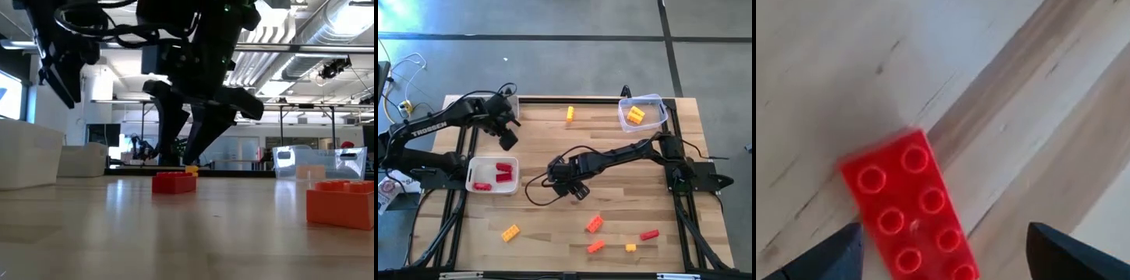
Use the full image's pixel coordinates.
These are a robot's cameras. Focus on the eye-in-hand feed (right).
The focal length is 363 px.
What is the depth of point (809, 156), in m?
0.136
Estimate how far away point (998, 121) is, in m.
0.156
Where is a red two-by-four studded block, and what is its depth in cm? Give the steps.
Pixel: (910, 222)
Opposite edges: (872, 239), (952, 205)
Apparent span = √((952 - 872)² + (239 - 205)²) = 87 px
Physical span ≈ 3.2 cm
Depth = focal length × physical span / apparent span = 363 × 3.2 / 87 = 13.4 cm
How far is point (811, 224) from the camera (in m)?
0.140
